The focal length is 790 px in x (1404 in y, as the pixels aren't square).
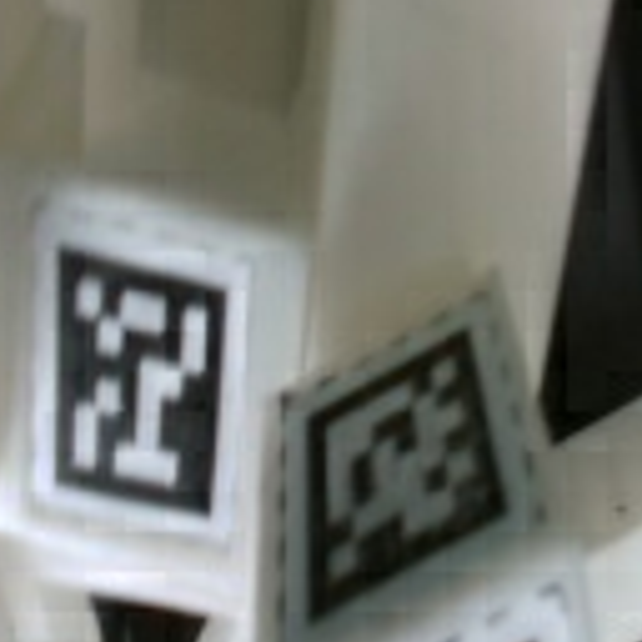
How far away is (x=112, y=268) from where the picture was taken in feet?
0.321

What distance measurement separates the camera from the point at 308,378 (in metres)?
0.093

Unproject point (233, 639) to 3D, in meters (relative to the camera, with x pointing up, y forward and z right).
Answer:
(-0.027, 0.122, -0.013)

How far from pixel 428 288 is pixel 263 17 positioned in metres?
0.100

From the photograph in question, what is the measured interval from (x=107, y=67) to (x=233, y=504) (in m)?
0.089

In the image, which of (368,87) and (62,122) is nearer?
(368,87)

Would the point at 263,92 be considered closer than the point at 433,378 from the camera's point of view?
No

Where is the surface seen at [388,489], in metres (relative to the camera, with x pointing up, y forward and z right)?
(-0.009, 0.079, 0.007)

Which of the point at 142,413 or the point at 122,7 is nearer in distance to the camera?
the point at 142,413

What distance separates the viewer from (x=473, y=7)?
0.086m

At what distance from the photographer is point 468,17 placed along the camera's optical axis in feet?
0.283

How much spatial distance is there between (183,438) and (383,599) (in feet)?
0.134

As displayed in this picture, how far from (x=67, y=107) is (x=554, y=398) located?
145mm

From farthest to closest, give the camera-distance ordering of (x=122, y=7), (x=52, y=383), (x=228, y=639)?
(x=122, y=7), (x=228, y=639), (x=52, y=383)

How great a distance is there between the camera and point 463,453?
77mm

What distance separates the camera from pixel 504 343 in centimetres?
8.3

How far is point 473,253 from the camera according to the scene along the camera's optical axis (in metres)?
0.093

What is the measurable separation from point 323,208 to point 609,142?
0.129 m

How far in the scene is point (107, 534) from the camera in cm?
10.9

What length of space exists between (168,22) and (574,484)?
124 millimetres

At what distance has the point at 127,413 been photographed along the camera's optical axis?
0.103 metres

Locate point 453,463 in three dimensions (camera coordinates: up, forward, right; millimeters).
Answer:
(-8, 77, 13)

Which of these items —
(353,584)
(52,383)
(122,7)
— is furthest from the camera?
(122,7)
